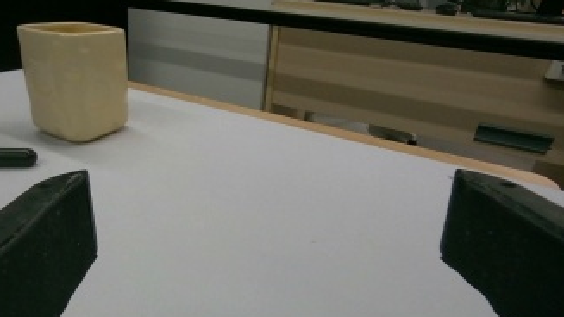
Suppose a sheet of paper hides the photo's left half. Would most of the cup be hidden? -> yes
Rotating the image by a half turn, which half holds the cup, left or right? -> right
